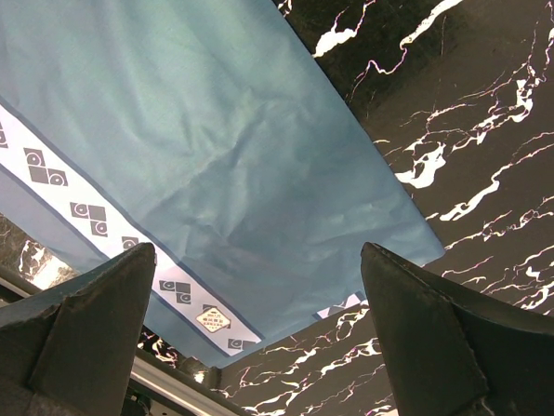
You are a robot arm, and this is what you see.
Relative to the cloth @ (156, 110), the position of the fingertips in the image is lower.
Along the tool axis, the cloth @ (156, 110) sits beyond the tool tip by 14.6 centimeters.
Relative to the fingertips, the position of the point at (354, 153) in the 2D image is higher.
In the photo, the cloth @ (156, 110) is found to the left of the gripper.
